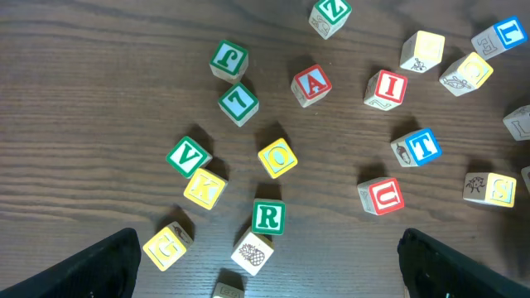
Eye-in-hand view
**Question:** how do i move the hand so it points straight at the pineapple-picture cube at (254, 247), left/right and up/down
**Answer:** Needs 0 in to the left and 5 in down to point at the pineapple-picture cube at (254, 247).

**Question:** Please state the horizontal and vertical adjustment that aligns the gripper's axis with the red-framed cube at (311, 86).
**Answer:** 2 in to the right and 0 in up to line up with the red-framed cube at (311, 86).

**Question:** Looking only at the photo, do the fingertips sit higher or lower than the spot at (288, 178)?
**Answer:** The fingertips are lower in the photo.

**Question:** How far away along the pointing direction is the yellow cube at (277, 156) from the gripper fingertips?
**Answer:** Close to 6 in.

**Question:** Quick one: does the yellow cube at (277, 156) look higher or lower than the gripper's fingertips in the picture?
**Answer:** The yellow cube at (277, 156) is higher in the picture.

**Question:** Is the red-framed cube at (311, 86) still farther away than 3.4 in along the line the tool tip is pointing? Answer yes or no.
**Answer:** yes

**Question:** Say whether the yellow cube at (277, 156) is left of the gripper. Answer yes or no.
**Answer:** no

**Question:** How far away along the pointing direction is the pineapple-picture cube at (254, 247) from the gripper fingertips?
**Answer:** The pineapple-picture cube at (254, 247) is 4 in ahead.

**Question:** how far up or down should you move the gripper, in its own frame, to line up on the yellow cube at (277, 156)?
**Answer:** The up/down offset of the yellow cube at (277, 156) from the tool axis, in the end effector's frame, is 2 in down.

